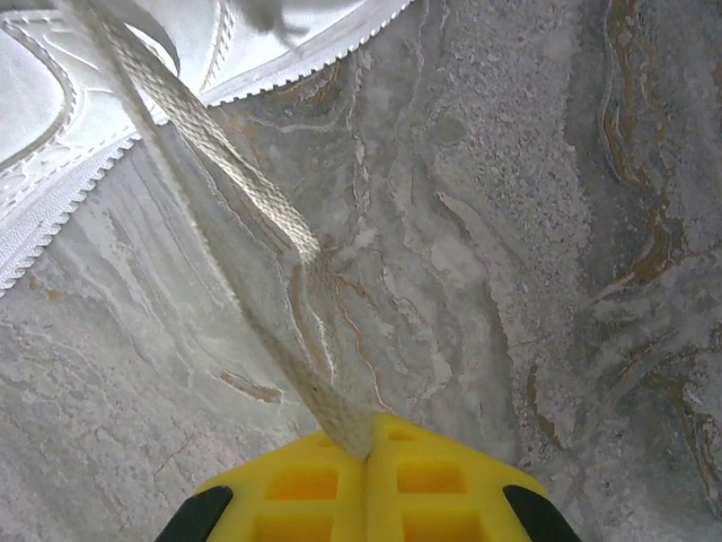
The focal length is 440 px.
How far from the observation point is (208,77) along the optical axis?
0.472 feet

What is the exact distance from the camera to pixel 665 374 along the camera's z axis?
7.44 inches

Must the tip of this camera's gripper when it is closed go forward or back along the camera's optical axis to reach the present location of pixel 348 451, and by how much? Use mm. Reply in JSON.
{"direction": "back", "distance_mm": 19}

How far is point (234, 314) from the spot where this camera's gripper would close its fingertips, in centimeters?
8.8

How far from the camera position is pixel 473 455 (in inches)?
2.87

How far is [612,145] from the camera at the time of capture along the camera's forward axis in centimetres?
17.7

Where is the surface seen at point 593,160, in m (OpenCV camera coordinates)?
(0.093, -0.045, 0.176)

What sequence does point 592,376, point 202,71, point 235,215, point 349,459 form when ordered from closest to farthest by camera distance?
point 349,459 < point 202,71 < point 235,215 < point 592,376

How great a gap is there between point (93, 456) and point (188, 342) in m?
0.056

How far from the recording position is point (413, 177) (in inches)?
6.62

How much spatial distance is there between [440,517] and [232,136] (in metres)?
0.141

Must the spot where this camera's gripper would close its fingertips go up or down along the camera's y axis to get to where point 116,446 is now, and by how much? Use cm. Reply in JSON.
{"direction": "down", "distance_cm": 3.0}

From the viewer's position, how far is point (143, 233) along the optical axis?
0.518ft

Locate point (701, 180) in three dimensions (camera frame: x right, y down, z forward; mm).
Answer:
(142, -38, 183)

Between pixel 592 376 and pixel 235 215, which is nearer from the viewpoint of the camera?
pixel 235 215

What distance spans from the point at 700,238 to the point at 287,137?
0.176 m

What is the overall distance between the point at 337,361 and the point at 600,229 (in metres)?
0.119

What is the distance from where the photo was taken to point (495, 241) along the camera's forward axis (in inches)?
6.86

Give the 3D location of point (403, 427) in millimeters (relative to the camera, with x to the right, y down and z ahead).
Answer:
(8, 30, 84)

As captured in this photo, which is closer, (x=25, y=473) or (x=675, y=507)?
(x=25, y=473)

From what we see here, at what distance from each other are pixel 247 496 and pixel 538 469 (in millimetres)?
162

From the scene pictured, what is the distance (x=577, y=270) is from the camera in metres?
0.180

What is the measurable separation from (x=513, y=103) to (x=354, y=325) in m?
0.106

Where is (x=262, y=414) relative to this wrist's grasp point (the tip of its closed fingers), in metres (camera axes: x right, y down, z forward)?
(-0.040, 0.020, 0.076)

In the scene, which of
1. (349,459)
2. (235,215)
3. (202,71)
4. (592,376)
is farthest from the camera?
(592,376)

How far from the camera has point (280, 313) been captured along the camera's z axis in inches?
6.56
